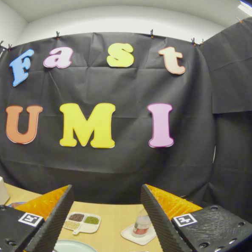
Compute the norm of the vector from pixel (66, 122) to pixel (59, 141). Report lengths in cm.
15 centimetres.
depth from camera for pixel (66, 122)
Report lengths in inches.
31 inches.
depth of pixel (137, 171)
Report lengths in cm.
79 centimetres.
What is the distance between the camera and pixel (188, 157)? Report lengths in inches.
33 inches.
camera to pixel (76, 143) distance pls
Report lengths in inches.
31 inches.
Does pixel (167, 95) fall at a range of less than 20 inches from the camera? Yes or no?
No.
